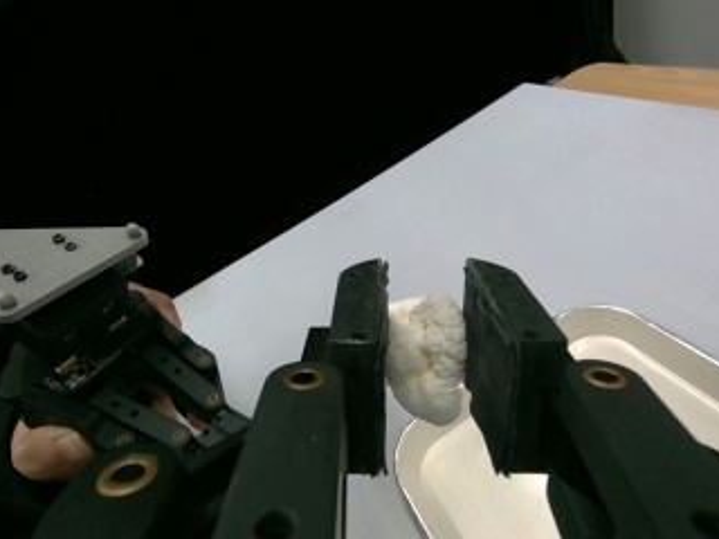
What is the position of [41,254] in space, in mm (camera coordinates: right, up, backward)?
(-116, 5, -182)

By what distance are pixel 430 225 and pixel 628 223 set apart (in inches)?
6.40

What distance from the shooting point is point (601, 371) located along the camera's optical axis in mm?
71

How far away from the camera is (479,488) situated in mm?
232

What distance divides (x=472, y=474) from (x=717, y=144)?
0.309 metres

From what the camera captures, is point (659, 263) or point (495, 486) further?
point (659, 263)

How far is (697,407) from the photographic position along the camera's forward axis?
0.214 meters

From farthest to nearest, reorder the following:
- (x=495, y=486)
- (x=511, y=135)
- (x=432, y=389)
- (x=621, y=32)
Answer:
(x=621, y=32)
(x=511, y=135)
(x=495, y=486)
(x=432, y=389)

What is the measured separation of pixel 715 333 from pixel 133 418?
0.277m

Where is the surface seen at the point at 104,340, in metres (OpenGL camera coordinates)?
(-0.105, -0.029, -0.205)

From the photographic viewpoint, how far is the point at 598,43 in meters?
1.168

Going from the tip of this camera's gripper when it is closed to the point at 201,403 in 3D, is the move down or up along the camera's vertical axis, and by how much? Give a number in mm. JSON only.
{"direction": "down", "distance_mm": 48}

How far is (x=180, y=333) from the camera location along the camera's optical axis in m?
0.223

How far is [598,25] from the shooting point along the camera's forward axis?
44.93 inches

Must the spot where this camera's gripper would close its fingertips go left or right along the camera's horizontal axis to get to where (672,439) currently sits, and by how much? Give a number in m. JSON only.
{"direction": "right", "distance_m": 0.023}

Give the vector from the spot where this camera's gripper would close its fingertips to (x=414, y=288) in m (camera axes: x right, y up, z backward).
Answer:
(0.029, -0.006, -0.263)

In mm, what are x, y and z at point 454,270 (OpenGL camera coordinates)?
(74, -1, -372)

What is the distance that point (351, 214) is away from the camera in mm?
516

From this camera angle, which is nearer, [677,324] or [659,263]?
[677,324]

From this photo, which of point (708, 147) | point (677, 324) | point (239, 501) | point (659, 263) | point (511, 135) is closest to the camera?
point (239, 501)

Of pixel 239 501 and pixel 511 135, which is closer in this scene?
pixel 239 501

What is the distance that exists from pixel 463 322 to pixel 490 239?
0.299 m

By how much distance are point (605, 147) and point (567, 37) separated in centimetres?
93.7

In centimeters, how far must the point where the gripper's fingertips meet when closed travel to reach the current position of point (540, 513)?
15.5

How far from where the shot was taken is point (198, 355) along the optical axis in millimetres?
220

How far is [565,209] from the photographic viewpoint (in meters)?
0.370

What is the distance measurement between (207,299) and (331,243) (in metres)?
0.140
